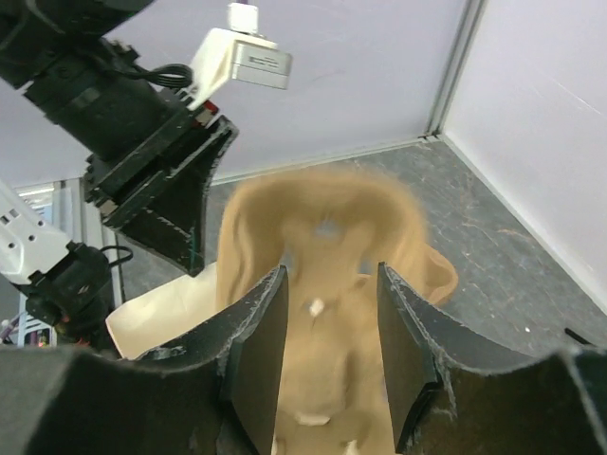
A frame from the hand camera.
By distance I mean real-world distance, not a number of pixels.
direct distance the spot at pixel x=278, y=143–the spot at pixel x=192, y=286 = 603 mm.
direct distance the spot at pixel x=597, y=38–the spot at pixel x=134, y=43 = 707 mm.
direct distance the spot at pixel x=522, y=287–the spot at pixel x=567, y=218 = 160 mm.
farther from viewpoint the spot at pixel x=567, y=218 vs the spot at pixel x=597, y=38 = The spot at pixel x=567, y=218.
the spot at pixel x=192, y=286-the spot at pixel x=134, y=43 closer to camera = The spot at pixel x=192, y=286.
